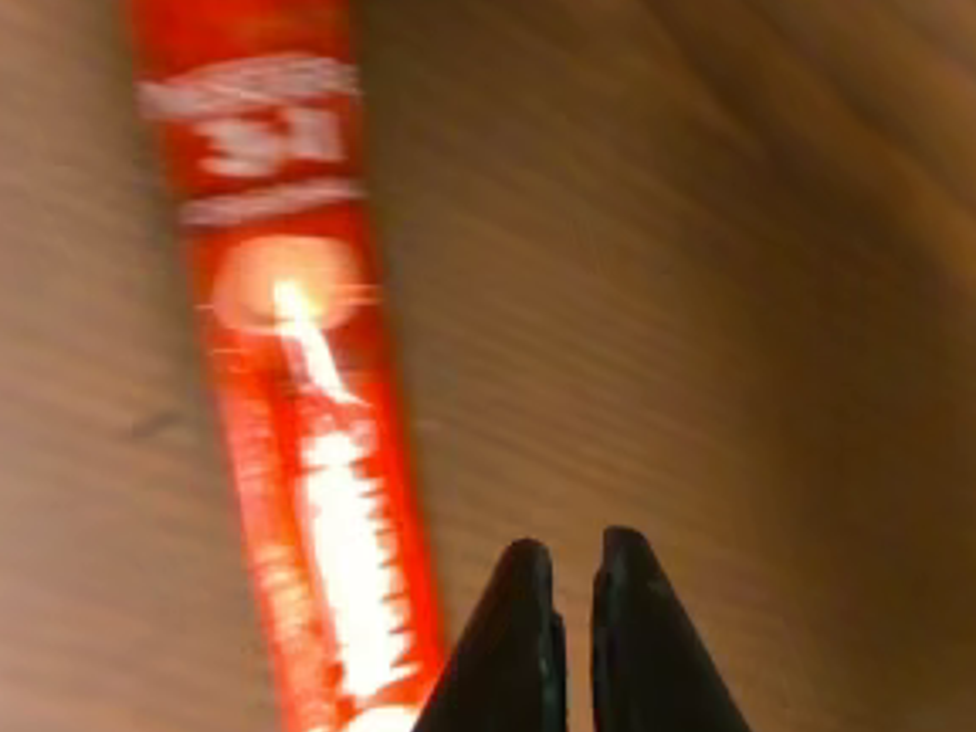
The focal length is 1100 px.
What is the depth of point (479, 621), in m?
0.082
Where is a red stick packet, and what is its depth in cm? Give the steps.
Position in the image: (296, 438)
Endpoints: (217, 412), (398, 384)
Size in the image = sqrt((398 - 217)**2 + (412 - 384)**2) = 183 px
Real size ~ 3.0 cm
Depth = focal length * real size / size in the image = 1100 * 3.0 / 183 = 18.0 cm
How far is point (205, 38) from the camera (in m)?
0.175
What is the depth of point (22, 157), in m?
0.164
